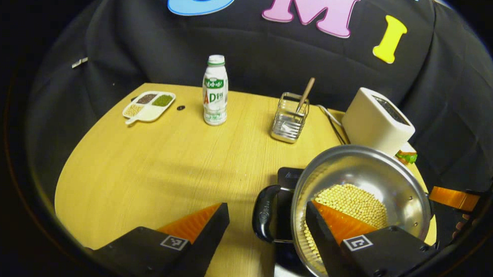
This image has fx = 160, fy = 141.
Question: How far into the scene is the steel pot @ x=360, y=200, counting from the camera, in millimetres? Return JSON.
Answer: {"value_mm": 218}

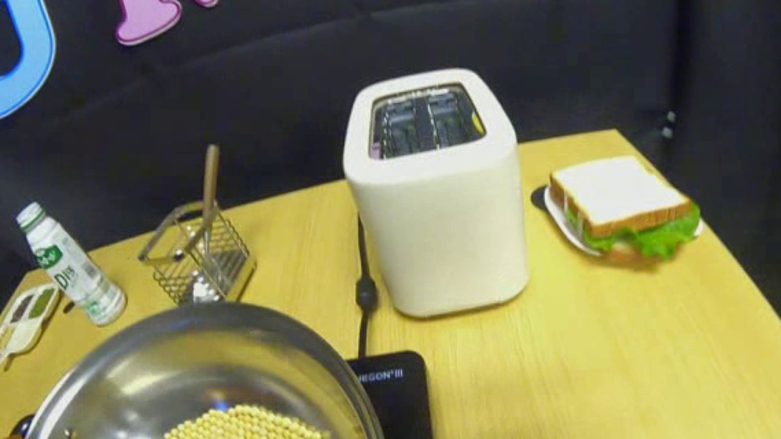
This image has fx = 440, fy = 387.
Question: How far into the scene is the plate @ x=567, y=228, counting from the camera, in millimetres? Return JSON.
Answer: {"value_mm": 421}

